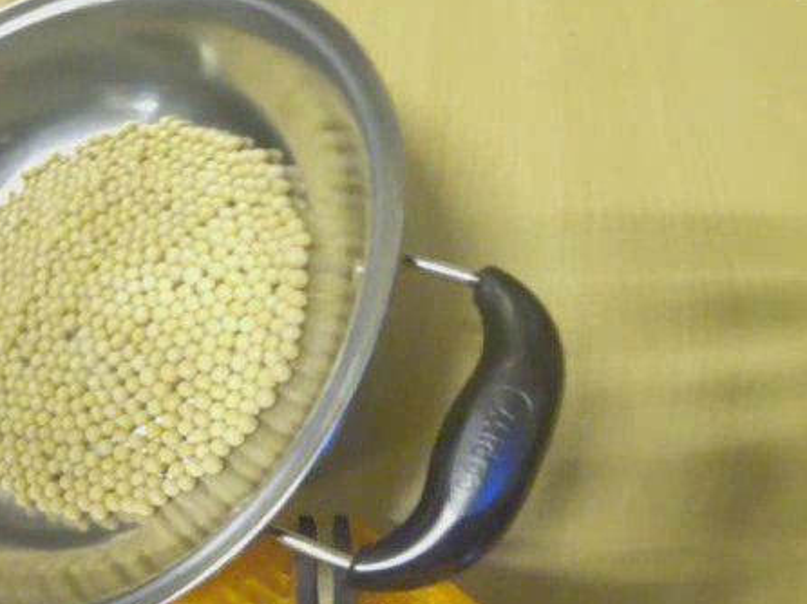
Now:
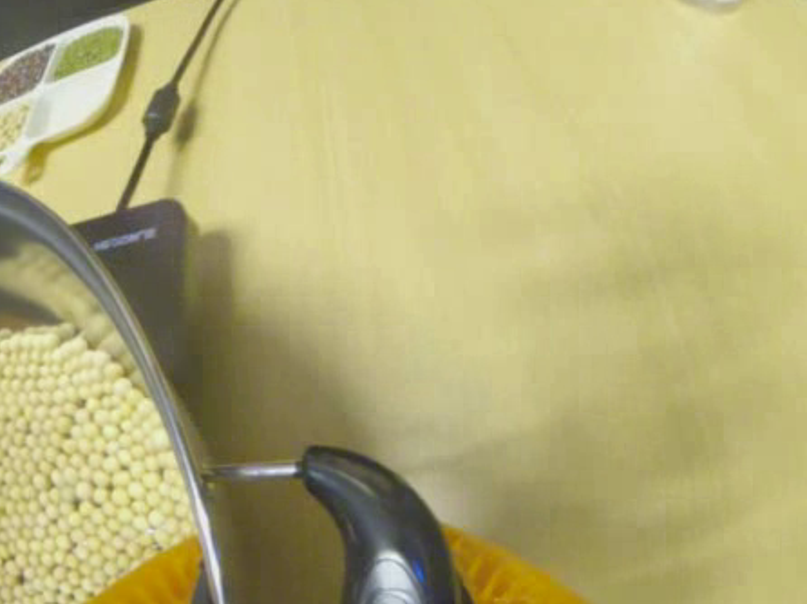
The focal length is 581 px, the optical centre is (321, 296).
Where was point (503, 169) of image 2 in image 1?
out of view
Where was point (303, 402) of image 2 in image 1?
out of view
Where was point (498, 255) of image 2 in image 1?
hidden
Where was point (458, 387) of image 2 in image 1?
hidden
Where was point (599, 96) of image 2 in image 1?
out of view
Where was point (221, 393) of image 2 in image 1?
out of view
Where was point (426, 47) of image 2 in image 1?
out of view
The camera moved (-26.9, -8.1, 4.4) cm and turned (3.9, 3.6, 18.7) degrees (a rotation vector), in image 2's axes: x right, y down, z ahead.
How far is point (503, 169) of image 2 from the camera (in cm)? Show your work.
In image 1: out of view, so can't triangulate
Depth by eye ≈ 29.4 cm
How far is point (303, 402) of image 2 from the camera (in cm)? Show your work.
In image 1: out of view, so can't triangulate
Depth by eye ≈ 26.8 cm
